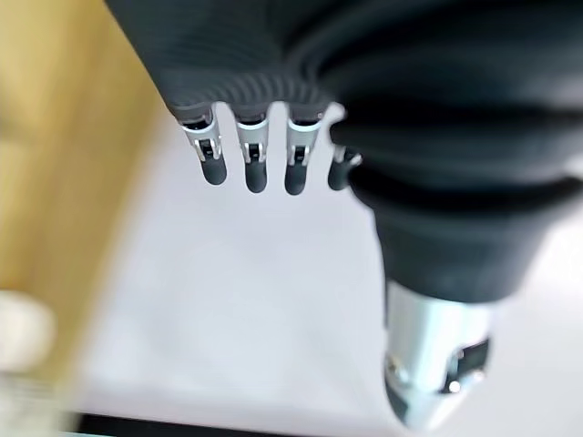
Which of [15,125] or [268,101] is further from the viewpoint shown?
[15,125]

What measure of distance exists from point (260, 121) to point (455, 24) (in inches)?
5.06

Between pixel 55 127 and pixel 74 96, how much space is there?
0.081ft

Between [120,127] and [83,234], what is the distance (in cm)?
8.8

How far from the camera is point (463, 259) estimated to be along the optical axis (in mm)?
57

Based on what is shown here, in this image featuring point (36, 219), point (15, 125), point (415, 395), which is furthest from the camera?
point (36, 219)

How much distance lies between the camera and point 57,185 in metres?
0.20

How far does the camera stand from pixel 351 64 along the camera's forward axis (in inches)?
1.99

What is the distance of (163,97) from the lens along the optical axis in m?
0.09

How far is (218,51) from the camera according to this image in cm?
6.2

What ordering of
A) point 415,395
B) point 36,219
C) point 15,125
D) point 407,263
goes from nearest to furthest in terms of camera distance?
point 407,263 → point 415,395 → point 15,125 → point 36,219

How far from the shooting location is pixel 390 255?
68mm

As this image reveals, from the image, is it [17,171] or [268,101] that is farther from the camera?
[17,171]

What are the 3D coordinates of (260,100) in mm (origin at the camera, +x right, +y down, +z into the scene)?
(-10, -36, 77)

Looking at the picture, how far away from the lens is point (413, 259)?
6.2 cm

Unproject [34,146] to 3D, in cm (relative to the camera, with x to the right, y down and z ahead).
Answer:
(-17.3, -5.9, 18.6)

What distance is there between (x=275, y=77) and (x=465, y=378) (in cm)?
13.6

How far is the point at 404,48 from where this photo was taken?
0.142 ft

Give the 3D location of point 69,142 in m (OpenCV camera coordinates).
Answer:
(-0.161, -0.066, 0.201)

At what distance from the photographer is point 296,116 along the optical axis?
123 mm

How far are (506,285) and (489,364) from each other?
359mm

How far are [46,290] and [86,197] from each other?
0.08 m
